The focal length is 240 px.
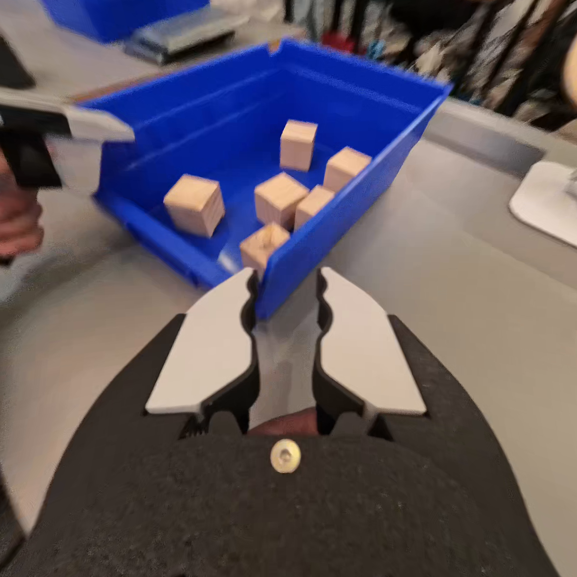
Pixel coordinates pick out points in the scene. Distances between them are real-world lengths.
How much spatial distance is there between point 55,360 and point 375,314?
0.772ft

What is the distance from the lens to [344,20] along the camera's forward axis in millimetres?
2574

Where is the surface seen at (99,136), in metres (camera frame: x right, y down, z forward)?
(-0.143, -0.115, 0.183)

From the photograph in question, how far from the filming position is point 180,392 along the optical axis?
6.5 centimetres

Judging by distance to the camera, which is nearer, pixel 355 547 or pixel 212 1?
pixel 355 547

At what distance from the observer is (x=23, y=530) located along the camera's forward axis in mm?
145

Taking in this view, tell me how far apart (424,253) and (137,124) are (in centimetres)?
30.6

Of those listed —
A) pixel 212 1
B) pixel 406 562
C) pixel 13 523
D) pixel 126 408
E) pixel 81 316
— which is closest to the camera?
pixel 406 562

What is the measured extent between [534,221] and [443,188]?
0.107 meters

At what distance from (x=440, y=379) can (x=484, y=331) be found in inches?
7.64

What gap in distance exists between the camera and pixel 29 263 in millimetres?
229

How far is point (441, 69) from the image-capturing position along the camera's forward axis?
1467 millimetres

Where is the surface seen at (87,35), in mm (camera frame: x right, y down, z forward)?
(-391, -493, 471)

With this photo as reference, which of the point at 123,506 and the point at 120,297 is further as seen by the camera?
the point at 120,297

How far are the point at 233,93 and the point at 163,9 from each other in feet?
1.503

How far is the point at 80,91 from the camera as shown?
35.8 cm

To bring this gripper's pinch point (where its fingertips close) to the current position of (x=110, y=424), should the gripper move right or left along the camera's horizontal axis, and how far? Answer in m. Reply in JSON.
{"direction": "left", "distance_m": 0.042}

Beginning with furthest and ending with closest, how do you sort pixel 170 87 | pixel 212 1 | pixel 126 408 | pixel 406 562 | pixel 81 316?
pixel 212 1 > pixel 170 87 > pixel 81 316 > pixel 126 408 > pixel 406 562

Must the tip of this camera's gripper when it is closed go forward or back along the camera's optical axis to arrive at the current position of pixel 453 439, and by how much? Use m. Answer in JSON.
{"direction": "back", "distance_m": 0.088}

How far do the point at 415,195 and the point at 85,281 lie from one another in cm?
37.6

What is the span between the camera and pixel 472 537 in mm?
40

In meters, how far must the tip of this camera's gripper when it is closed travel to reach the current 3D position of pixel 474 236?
0.255

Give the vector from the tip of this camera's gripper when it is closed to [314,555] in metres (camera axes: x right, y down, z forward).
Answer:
(0.005, 0.051, -0.106)

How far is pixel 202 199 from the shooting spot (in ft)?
0.740

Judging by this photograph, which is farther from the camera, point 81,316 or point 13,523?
point 81,316

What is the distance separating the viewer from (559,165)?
352 millimetres

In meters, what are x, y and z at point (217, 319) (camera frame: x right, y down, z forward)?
(-0.026, 0.011, 0.090)
